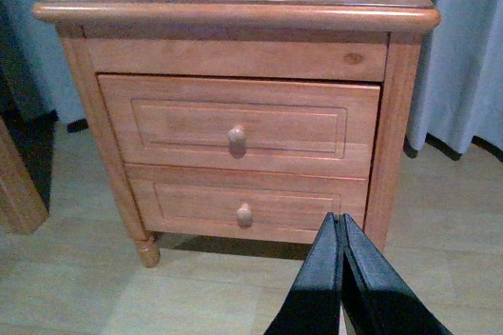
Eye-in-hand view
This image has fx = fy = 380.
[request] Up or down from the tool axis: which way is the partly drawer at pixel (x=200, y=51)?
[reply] down
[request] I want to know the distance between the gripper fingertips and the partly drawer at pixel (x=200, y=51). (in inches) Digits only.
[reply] 16.8
